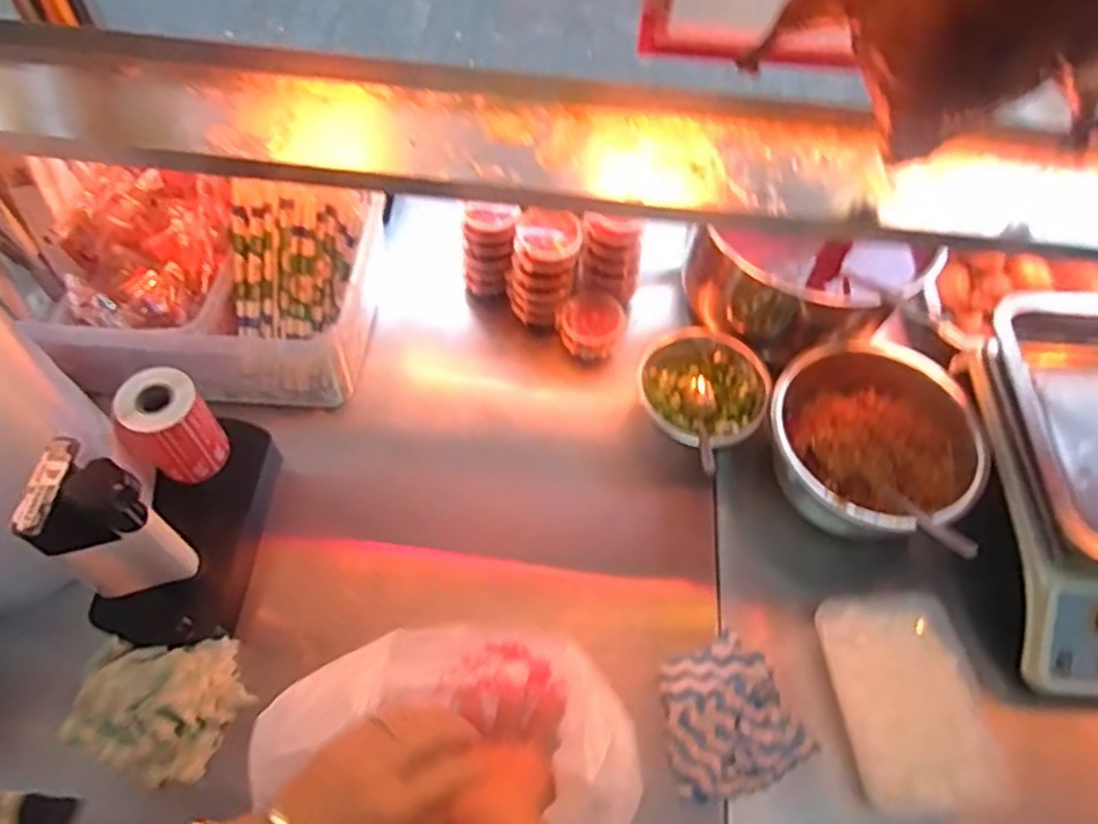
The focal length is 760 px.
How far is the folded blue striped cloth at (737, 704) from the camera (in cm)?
62.2
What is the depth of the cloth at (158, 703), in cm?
60.6
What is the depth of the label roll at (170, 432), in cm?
65.6
